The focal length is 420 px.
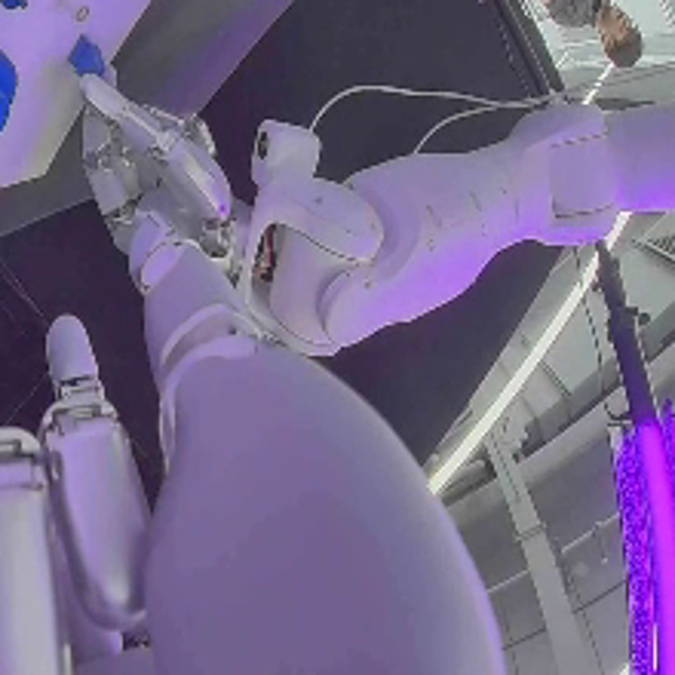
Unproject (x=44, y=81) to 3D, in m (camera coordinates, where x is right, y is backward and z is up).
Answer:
(-0.187, -0.218, 0.153)

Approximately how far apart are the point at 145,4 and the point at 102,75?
0.223 ft

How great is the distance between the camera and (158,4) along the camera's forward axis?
28.5cm

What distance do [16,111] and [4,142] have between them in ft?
0.08

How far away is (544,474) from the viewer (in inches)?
115.25

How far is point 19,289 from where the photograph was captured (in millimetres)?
688

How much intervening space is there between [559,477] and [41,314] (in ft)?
10.55

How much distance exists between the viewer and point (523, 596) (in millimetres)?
2539

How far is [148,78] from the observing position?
383 millimetres

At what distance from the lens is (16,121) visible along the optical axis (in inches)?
8.51

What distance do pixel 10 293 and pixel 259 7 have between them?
658mm

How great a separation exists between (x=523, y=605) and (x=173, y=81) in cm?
303.6

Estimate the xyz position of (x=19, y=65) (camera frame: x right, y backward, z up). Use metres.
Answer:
(-0.178, -0.183, 0.144)

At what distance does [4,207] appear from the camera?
0.909 ft

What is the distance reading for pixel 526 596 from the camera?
2524 mm

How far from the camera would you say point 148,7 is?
0.28 meters

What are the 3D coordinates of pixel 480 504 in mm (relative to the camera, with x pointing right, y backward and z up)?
(1064, -2886, -909)
